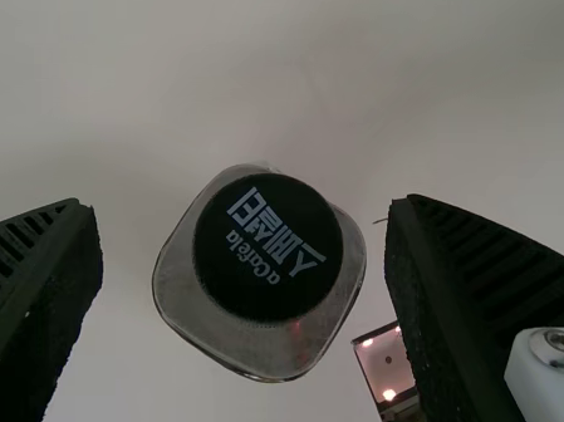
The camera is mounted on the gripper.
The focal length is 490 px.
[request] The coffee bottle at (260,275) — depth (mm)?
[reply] 125 mm
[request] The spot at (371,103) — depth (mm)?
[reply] 317 mm
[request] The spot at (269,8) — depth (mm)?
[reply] 327 mm
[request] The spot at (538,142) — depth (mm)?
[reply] 320 mm
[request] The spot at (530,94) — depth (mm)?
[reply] 328 mm
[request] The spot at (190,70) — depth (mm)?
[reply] 312 mm
